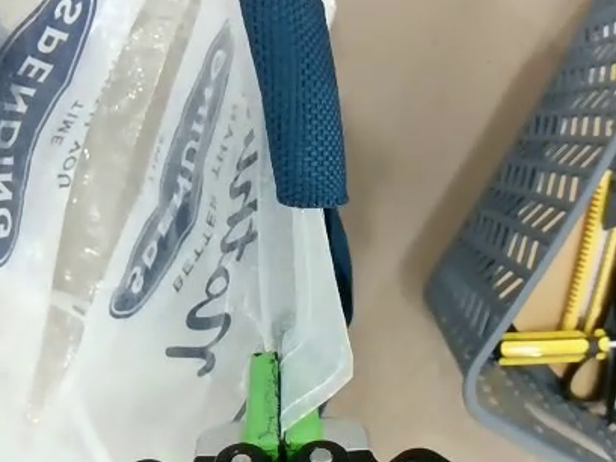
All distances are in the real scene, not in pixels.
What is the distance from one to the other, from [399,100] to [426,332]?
0.14m

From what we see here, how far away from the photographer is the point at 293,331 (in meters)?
0.14

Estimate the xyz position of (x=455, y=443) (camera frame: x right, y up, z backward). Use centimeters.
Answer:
(9.9, -13.9, -33.3)

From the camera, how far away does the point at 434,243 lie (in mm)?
313

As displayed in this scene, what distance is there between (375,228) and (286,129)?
0.602ft

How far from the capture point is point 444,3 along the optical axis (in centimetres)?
28.4

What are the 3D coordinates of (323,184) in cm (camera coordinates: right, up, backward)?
(0.4, 1.2, -13.6)

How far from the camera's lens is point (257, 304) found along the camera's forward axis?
158 mm

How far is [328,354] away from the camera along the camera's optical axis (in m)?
0.13

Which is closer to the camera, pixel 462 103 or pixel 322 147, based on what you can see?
pixel 322 147

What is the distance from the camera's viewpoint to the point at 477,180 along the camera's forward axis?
1.008ft

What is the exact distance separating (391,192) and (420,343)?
0.10m

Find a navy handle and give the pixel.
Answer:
[293, 97]

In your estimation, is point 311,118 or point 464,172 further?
point 464,172

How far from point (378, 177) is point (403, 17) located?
0.301 ft

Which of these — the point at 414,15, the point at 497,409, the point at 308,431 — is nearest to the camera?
the point at 308,431

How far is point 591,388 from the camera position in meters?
0.31

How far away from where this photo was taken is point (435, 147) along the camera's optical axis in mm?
301
